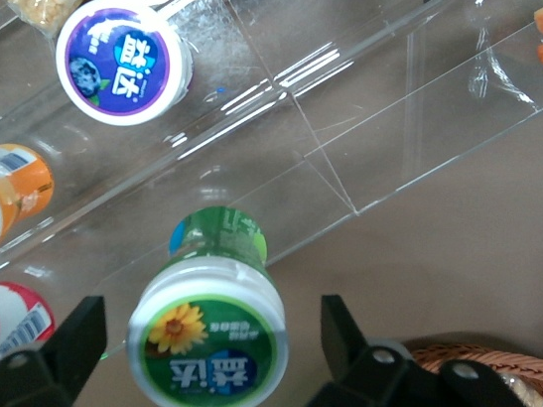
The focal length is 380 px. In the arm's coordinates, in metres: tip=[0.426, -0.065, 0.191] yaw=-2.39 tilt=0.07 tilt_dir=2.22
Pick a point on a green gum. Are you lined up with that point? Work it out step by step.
Green gum: pixel (207, 333)
Where the gripper would land: (216, 300)
Gap right in the picture ≈ -0.001 m
Gap up in the picture ≈ 0.006 m (as if seen from straight overhead; perspective puts the point's pixel below the landing spot)
Picture right, in the arm's axes = (cos(yaw), sin(yaw)) = (cos(-2.39), sin(-2.39)) = (-0.731, -0.683)
Picture up, in the arm's axes = (-sin(yaw), cos(yaw)) = (0.683, -0.731)
Move = gap right × picture right + gap up × picture up = -0.001 × (-0.731, -0.683) + 0.006 × (0.683, -0.731) = (0.005, -0.004) m
Target = tip + move = (0.426, -0.065) + (0.005, -0.004) = (0.431, -0.069) m
Length of the move = √(0.005² + (-0.004)²) = 0.006 m
Lined up (within 0.02 m)? 0.006 < 0.02, so yes
